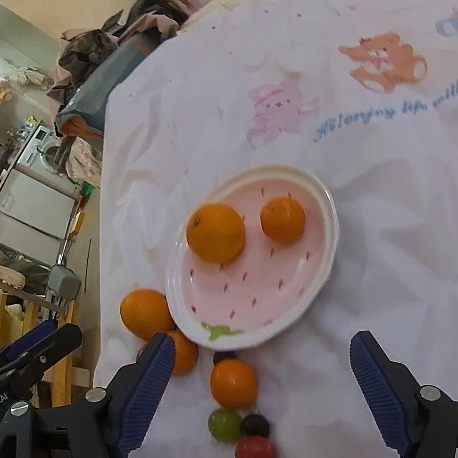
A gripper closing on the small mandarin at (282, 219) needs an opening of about 43 millimetres.
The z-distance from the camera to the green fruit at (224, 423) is 210 millimetres.
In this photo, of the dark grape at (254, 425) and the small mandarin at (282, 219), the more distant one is the small mandarin.
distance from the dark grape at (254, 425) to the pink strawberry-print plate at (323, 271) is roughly 133 millimetres
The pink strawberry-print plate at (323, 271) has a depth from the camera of 220 millimetres.
